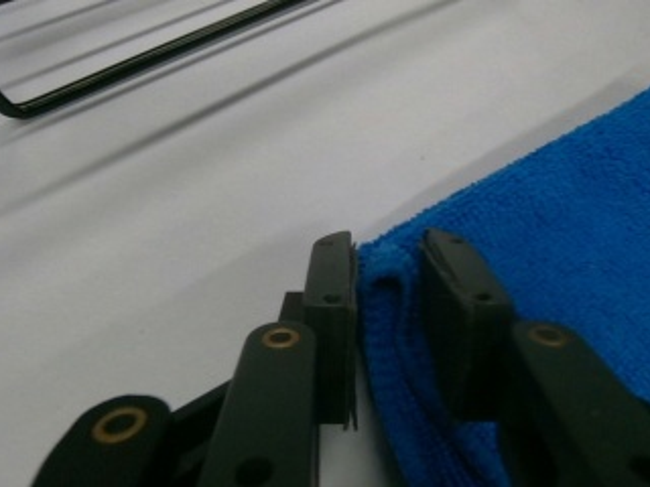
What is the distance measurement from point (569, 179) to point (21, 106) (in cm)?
14.4

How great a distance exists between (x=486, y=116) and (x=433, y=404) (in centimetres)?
9.8

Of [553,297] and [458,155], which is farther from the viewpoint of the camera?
[458,155]

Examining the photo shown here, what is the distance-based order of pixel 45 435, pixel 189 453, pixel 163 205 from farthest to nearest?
pixel 163 205, pixel 45 435, pixel 189 453

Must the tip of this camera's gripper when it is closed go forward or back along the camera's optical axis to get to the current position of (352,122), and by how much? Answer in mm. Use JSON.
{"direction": "forward", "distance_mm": 22}

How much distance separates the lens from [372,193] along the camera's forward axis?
12.5 centimetres

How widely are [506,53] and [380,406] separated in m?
0.133

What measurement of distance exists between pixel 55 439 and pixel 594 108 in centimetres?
18.1

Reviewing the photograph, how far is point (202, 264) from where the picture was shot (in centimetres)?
11.1

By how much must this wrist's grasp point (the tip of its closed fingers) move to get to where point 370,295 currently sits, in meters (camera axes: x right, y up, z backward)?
(-0.005, -0.004, 0.024)

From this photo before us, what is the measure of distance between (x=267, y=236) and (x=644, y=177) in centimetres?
9.8

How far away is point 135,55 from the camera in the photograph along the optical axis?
13.5cm

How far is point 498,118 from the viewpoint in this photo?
14.1 cm

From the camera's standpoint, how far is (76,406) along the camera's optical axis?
96 millimetres

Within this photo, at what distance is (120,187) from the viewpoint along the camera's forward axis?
0.387ft

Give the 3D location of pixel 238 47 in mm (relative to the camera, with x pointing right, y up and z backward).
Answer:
(-28, 63, -142)

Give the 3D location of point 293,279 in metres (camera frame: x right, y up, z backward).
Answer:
(-0.008, -0.009, -0.112)

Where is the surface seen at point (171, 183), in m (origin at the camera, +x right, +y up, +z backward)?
(-0.041, 0.016, -0.120)

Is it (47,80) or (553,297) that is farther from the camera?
(47,80)

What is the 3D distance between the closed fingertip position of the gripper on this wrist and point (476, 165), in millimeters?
48

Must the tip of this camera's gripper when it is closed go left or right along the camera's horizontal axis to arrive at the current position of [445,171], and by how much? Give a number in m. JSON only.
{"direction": "right", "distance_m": 0.022}

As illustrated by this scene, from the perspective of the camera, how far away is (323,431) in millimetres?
98

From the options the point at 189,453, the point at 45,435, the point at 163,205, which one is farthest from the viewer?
the point at 163,205

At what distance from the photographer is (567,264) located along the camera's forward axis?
9.7cm

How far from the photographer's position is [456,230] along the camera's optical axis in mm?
97

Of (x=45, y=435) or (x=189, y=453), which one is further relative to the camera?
(x=45, y=435)

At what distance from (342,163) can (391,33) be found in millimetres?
58
